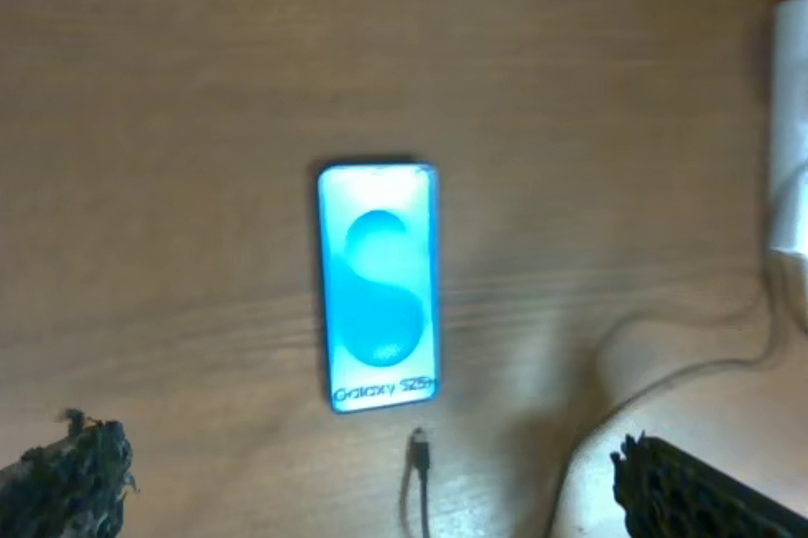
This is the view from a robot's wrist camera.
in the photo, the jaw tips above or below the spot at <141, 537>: above
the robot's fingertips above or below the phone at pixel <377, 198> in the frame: below
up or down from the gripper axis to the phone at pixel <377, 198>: down
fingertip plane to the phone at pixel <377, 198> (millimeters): 252
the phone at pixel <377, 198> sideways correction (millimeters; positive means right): -4
